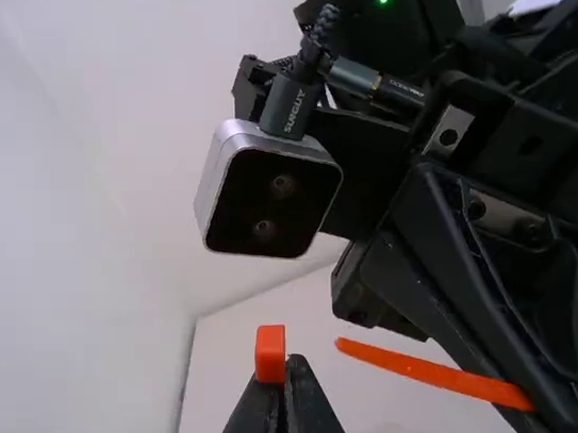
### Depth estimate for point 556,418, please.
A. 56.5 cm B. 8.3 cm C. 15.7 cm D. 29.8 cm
B. 8.3 cm

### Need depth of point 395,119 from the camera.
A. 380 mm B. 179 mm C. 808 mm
B. 179 mm

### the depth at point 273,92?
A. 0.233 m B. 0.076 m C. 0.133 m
C. 0.133 m

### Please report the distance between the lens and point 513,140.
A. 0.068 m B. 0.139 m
B. 0.139 m

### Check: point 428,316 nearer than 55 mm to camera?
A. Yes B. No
B. No

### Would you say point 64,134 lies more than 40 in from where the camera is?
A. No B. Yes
A. No

